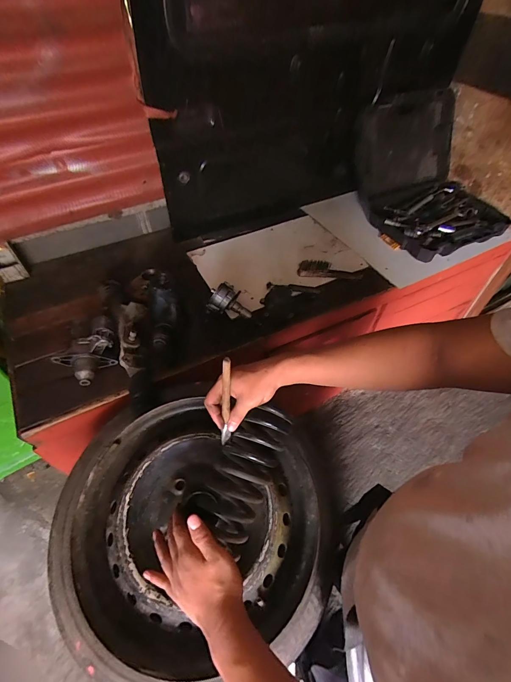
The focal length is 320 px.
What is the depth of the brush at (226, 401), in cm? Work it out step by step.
Edge pixels: (226, 357), (225, 443)
Actual size across the view ≈ 12.6 cm
Size in the image = √((226 - 225)² + (443 - 357)²) = 86 px
Distance from the camera = focal length · actual size / size in the image = 320 · 12.6 / 86 = 46.9 cm
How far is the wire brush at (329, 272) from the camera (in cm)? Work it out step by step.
Edge pixels: (297, 268), (362, 272)
Actual size across the view ≈ 21.7 cm
Size in the image = √((362 - 297)² + (272 - 268)²) = 65 px
Distance from the camera = focal length · actual size / size in the image = 320 · 21.7 / 65 = 106.8 cm
